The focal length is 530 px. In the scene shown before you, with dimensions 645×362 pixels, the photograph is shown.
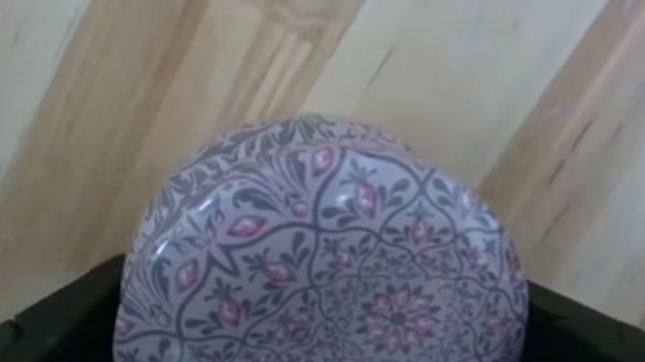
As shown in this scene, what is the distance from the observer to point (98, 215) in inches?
4.32

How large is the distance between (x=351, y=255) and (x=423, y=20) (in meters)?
0.070

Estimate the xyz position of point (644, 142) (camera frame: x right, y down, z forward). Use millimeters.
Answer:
(87, -11, 156)

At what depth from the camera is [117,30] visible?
0.100 metres

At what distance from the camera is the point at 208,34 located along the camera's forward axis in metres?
0.107

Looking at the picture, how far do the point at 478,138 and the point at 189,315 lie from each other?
9.2 centimetres

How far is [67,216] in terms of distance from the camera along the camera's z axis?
4.24 inches

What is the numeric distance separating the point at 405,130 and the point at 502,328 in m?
0.058

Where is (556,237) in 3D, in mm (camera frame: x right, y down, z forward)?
(64, 16, 156)

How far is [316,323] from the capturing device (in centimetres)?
7.6

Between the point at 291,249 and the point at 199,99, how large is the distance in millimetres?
51

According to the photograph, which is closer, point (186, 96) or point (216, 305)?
point (216, 305)

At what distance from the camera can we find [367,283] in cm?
7.6

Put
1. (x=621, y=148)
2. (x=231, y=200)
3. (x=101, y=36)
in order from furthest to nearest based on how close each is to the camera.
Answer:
(x=621, y=148), (x=101, y=36), (x=231, y=200)

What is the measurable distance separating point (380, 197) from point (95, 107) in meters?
0.064

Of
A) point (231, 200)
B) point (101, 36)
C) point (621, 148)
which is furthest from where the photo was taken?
point (621, 148)

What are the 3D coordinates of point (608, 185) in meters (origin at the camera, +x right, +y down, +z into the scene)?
(0.078, 0.001, 0.157)

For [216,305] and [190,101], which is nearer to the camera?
[216,305]

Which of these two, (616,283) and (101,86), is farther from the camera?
(616,283)

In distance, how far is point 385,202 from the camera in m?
0.074

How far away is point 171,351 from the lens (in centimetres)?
7.2

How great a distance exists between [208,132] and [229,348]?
0.176 ft

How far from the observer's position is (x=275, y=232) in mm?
71
